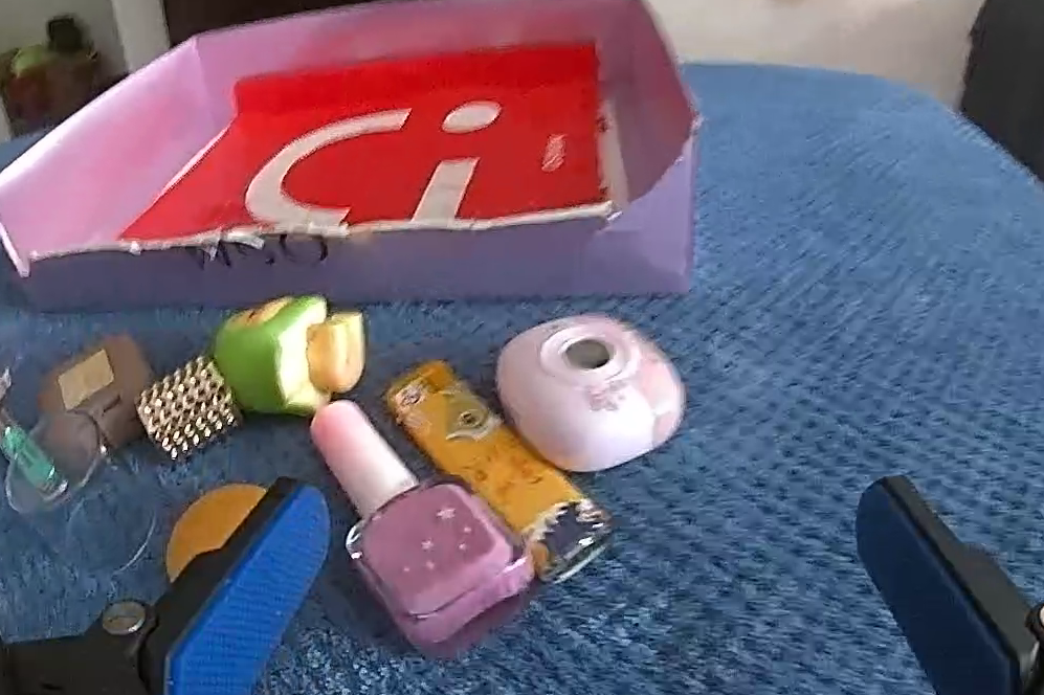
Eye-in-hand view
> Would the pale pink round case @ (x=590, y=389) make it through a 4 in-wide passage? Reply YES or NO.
YES
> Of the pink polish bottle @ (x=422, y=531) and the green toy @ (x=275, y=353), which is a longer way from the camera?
the green toy
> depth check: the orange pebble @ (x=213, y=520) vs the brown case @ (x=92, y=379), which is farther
the brown case
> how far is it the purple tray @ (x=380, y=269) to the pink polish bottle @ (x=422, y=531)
4.3 in
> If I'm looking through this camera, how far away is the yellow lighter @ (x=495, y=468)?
6.5 in
